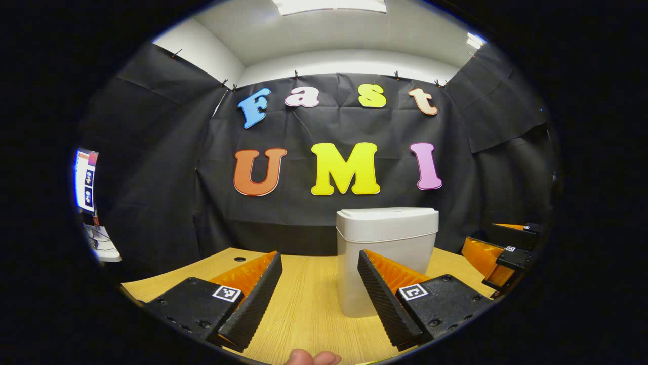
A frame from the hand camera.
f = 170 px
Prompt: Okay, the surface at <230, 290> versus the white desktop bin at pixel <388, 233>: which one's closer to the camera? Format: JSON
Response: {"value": "surface at <230, 290>"}

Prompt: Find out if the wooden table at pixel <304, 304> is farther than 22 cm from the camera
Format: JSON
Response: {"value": true}

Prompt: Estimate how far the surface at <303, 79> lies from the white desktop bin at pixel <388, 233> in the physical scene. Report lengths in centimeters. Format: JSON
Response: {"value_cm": 113.2}

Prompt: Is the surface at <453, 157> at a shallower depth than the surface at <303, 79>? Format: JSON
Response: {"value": true}

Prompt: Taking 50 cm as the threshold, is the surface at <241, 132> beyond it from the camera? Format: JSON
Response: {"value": true}

